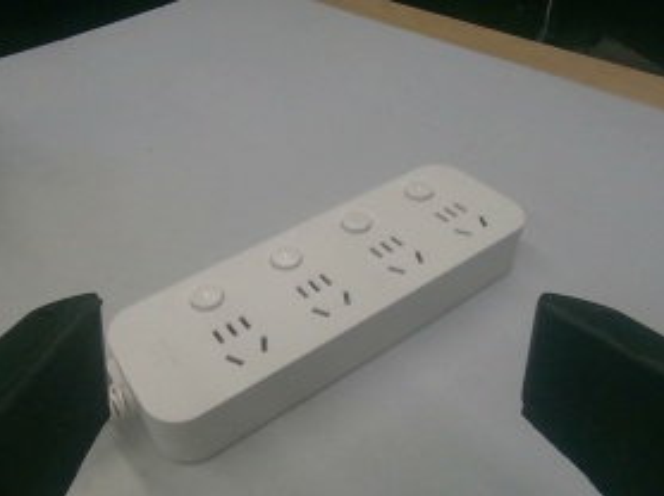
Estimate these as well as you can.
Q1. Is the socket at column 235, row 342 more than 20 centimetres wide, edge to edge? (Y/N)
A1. N

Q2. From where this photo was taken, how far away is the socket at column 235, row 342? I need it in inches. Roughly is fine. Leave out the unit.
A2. 8

